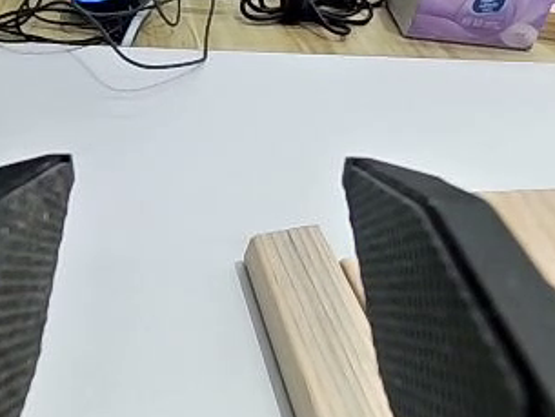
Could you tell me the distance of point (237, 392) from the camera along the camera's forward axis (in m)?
0.22

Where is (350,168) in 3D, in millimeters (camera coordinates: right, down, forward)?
(13, -7, 100)

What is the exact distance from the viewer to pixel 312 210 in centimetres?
31.7

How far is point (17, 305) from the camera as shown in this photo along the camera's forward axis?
0.241ft

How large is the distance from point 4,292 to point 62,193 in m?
0.03

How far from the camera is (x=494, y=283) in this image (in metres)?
0.06

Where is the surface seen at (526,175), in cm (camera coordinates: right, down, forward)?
(16.2, -2.3, 38.4)

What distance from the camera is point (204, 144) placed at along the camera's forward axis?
1.145 feet

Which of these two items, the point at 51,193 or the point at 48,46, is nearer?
the point at 51,193

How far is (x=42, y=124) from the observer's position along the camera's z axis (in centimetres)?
33.4

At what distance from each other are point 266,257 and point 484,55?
388 millimetres

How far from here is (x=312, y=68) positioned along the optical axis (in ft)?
1.49

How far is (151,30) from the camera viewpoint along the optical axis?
475mm

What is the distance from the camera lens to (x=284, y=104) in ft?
1.32

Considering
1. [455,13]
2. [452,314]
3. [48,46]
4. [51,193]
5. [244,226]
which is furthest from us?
[455,13]

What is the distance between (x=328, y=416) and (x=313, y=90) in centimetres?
28.1

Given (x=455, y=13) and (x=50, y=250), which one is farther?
(x=455, y=13)

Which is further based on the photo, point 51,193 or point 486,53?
point 486,53

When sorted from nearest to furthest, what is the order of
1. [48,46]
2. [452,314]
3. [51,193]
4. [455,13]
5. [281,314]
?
[452,314], [51,193], [281,314], [48,46], [455,13]

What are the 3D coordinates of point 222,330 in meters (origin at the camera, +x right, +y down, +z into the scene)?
(-0.024, 0.053, 0.243)

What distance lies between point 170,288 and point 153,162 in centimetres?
10.0

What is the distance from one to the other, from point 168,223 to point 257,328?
0.08 metres
